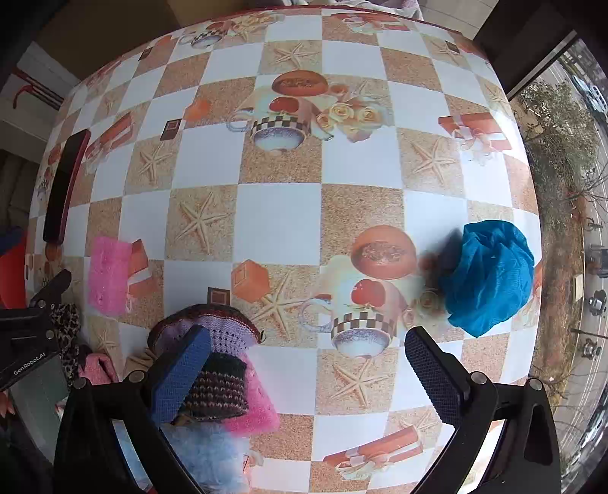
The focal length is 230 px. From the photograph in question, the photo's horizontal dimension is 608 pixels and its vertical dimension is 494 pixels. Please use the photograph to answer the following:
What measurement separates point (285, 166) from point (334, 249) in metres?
0.076

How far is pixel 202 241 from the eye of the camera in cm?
17.5

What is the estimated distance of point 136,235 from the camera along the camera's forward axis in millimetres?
176

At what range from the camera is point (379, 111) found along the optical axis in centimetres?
17.5

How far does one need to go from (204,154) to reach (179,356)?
6.63 inches

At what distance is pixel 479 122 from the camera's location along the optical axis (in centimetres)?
17.2

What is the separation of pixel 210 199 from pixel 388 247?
146 mm

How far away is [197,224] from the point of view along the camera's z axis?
0.175 m

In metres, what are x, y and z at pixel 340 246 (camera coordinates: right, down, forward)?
(0.025, -0.009, 0.172)

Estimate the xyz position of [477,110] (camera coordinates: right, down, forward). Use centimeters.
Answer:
(19.4, -16.9, 17.2)

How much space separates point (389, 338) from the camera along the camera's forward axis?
16.9cm

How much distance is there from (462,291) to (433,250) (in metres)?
0.047

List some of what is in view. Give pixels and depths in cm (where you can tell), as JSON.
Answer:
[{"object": "checkered printed cloth", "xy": [281, 224], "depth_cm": 17.4}, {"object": "blue mesh pouf", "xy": [488, 277]}]

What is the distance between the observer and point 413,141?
17.4cm

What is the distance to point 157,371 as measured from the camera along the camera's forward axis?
0.224ft
